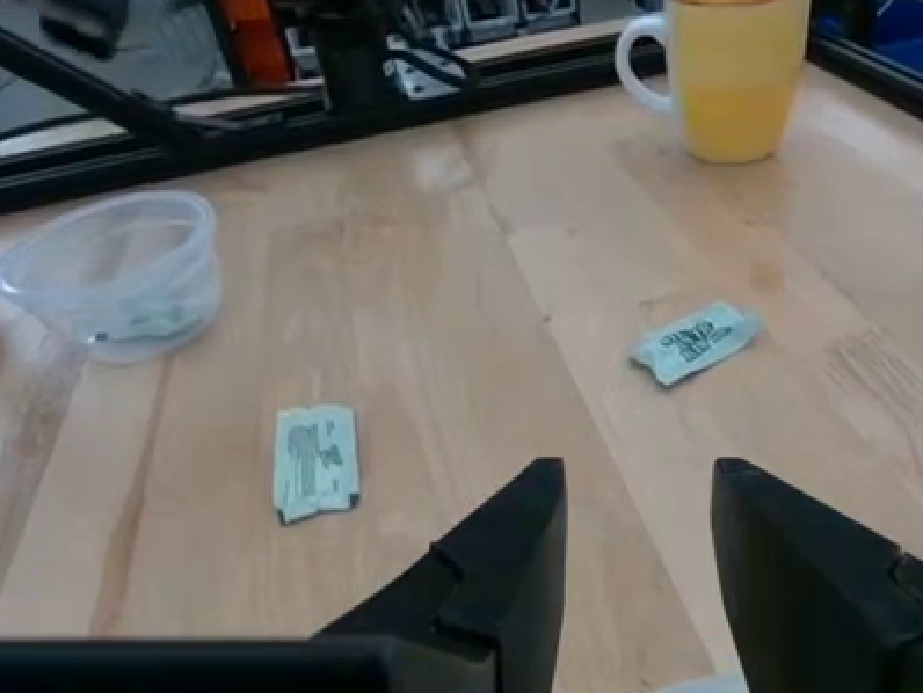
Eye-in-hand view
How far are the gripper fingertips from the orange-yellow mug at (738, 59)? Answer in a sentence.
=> Right now, the orange-yellow mug at (738, 59) is 38.3 centimetres from the gripper tips.
